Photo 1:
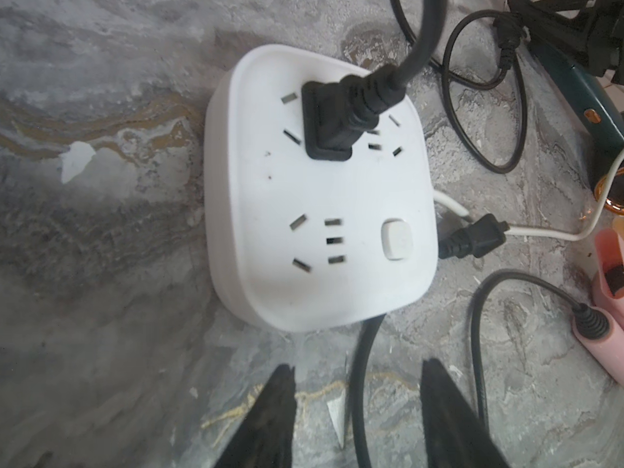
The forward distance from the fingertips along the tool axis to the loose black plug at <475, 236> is 0.098 meters.
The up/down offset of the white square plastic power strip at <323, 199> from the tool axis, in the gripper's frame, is 0.030 meters up.
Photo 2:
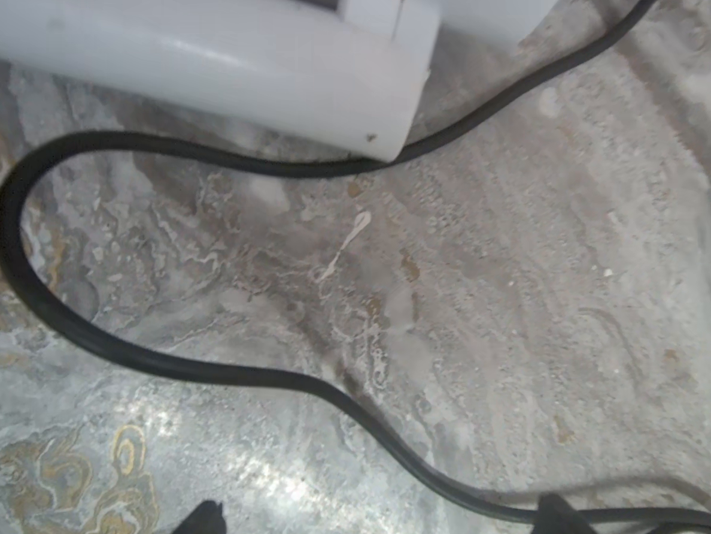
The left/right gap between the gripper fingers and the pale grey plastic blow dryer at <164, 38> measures 0.052 meters left.
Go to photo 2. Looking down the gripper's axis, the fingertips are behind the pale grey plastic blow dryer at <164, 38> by 0.049 meters.
